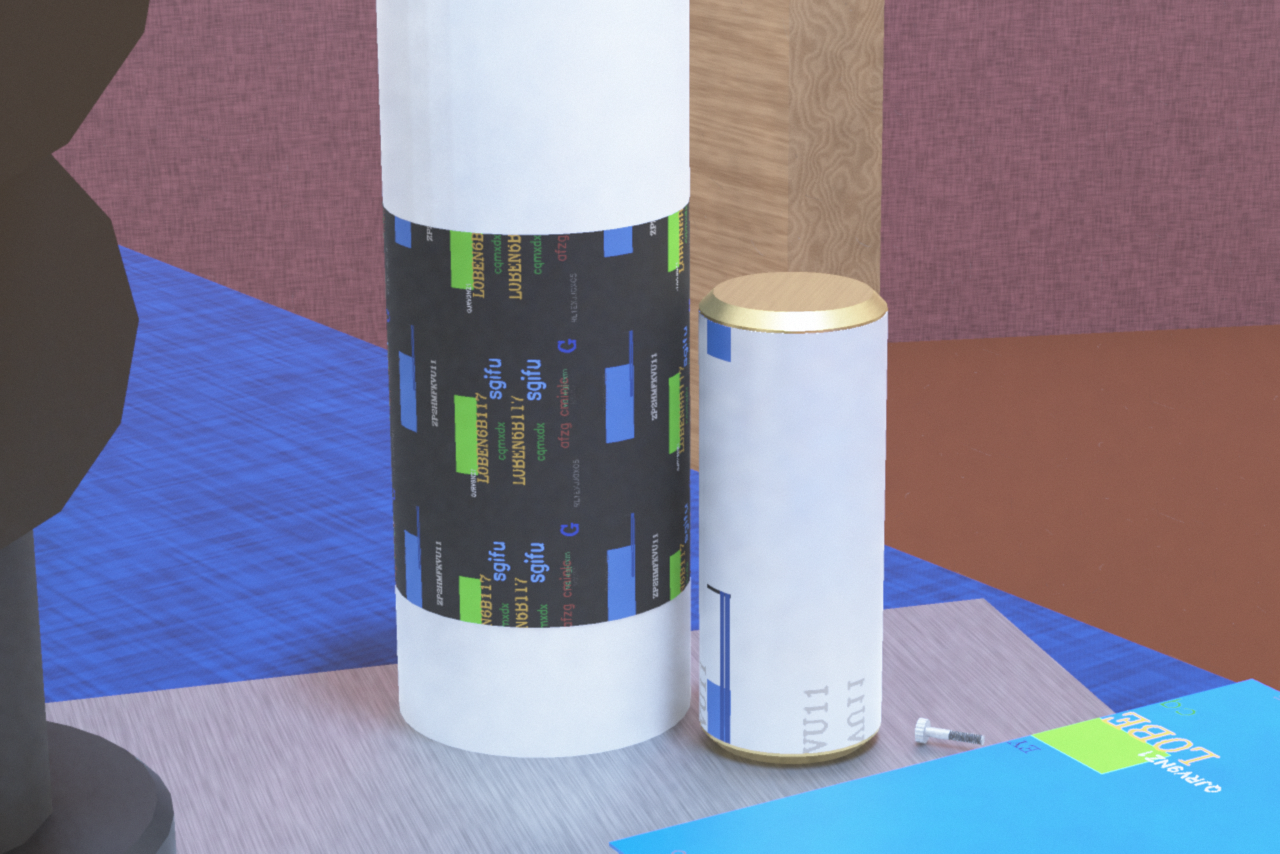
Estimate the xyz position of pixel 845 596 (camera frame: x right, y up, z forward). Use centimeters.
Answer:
(5.8, -4.8, 87.7)

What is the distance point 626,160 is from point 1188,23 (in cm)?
277.3

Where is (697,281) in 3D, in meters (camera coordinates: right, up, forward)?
(0.045, 0.113, 2.423)

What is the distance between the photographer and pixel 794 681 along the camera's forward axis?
34.66 inches

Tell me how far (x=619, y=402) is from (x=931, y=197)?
8.878ft

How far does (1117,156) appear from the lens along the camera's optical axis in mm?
3564

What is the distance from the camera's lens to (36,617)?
0.762 metres

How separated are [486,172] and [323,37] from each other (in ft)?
8.489

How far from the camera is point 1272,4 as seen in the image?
11.604 feet

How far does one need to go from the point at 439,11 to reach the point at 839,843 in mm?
250

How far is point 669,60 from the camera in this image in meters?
0.861

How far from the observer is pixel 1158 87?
3546 mm

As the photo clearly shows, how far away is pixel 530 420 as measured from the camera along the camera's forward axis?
86.8cm

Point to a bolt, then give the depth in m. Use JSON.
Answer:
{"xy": [946, 734], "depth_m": 0.901}

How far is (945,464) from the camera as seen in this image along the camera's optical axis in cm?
315.2

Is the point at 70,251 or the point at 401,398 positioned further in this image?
the point at 401,398

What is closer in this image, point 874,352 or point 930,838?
point 930,838

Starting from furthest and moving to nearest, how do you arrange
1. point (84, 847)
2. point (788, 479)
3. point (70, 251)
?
point (788, 479) → point (84, 847) → point (70, 251)
